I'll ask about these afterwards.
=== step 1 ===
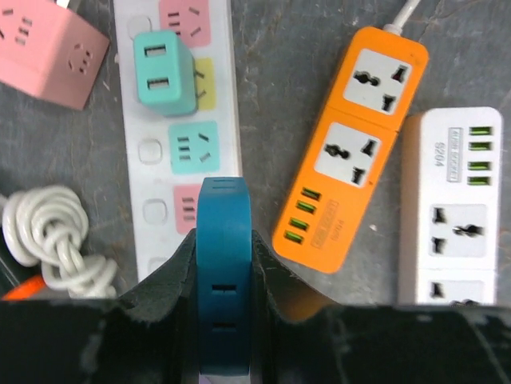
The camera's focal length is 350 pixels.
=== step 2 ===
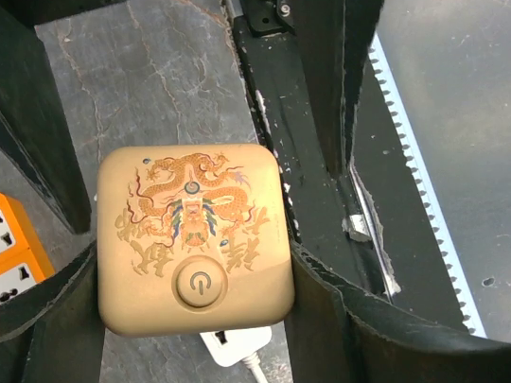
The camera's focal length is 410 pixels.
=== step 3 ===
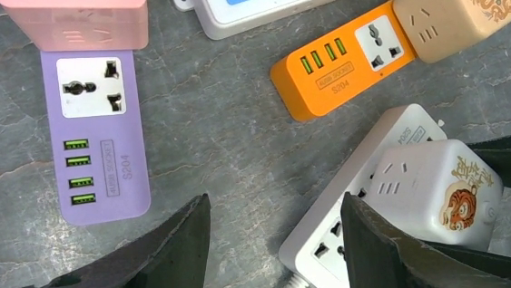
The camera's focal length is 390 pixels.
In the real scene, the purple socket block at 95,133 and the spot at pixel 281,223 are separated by 14.1 cm, point to point.
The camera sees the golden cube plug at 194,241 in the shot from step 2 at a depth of 11.6 cm.
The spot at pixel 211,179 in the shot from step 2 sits 12.2 cm from the camera.
